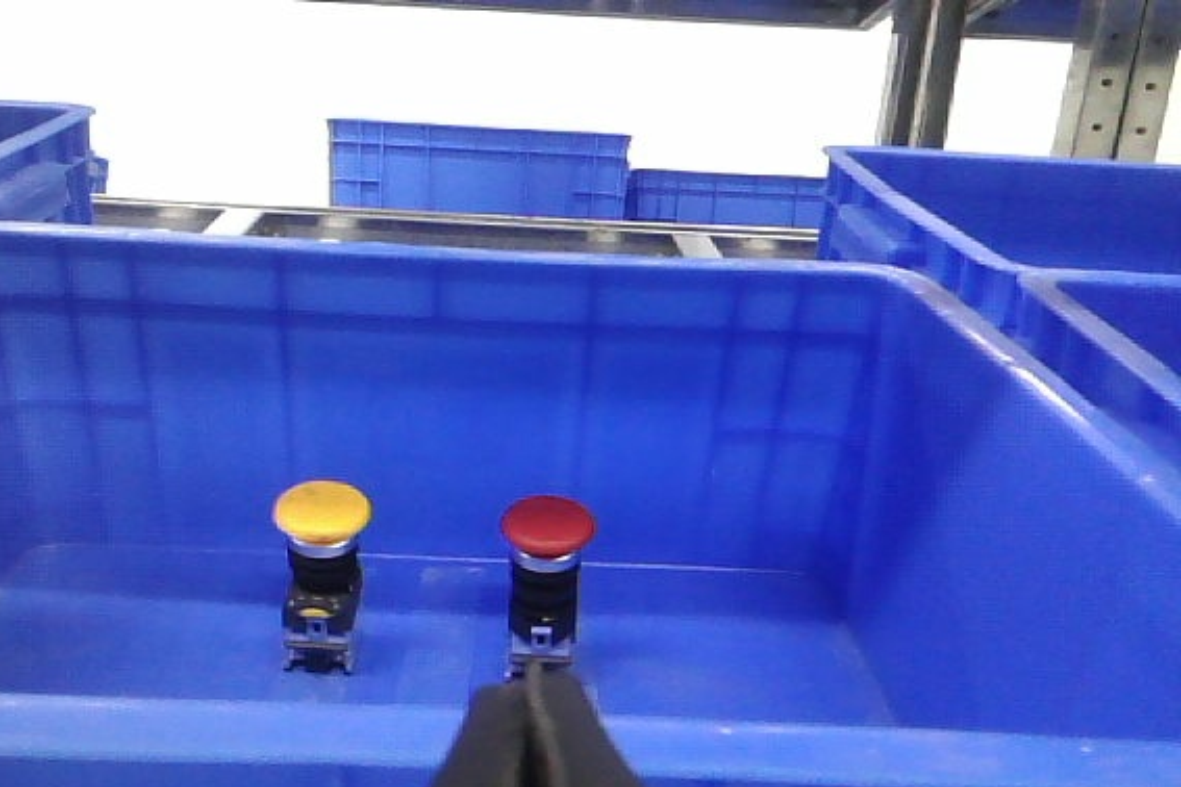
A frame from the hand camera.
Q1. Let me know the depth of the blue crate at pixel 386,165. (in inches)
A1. 57.6 in

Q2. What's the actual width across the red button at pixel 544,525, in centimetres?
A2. 3.8 cm

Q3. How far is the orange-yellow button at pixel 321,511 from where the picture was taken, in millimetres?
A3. 416 mm

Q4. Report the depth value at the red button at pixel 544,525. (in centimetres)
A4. 41.8 cm

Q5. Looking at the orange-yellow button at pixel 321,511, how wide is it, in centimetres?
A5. 3.8 cm

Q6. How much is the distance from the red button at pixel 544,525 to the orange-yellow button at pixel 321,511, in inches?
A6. 3.6 in

